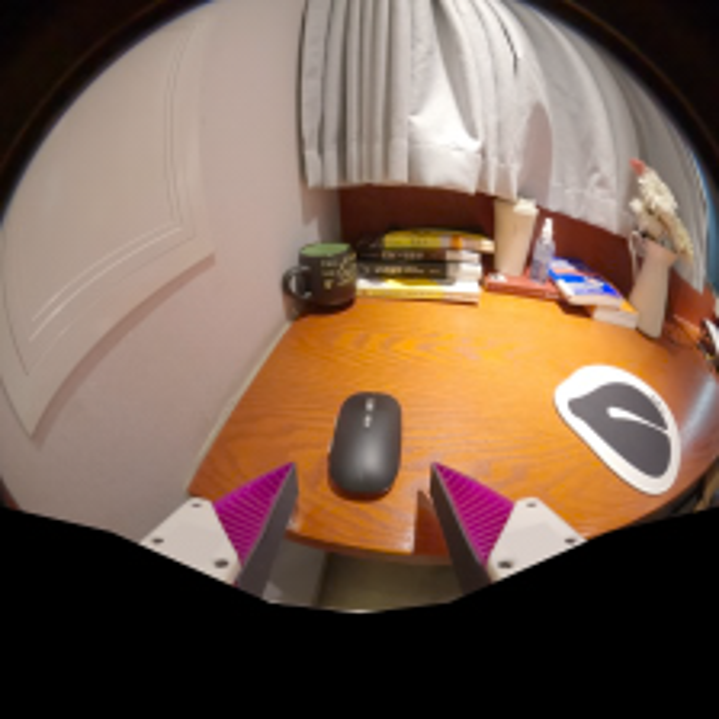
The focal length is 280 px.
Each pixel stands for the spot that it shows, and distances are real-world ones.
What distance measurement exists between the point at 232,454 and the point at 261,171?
333mm

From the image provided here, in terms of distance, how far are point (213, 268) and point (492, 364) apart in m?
0.338

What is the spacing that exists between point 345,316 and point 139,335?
31.4cm

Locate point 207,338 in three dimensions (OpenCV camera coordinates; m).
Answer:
(-0.152, -0.020, 0.249)

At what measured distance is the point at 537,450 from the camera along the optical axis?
0.727 feet

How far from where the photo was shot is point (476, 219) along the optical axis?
54.1cm

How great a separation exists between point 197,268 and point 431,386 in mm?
272

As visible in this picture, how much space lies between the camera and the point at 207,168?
19.1 centimetres

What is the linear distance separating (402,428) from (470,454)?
7.0cm

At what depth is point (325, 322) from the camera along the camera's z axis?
0.428m

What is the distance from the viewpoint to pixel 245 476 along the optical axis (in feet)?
0.745

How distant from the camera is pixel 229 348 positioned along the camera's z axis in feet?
0.950

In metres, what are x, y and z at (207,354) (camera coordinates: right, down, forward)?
(-0.153, -0.004, 0.252)

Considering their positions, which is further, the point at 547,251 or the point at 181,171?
the point at 547,251

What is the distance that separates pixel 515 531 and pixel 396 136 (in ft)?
1.471

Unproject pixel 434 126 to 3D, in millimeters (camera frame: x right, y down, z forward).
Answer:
(110, -341, 293)

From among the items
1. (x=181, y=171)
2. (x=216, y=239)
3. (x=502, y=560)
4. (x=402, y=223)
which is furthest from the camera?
(x=402, y=223)

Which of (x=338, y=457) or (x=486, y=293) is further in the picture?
(x=486, y=293)

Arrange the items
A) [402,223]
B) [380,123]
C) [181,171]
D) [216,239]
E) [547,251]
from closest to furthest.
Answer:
[181,171], [216,239], [380,123], [547,251], [402,223]

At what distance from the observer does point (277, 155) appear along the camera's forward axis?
0.304m

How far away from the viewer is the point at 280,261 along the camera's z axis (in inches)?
14.90

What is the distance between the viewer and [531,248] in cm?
50.0

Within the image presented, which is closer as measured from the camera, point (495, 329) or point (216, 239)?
point (216, 239)
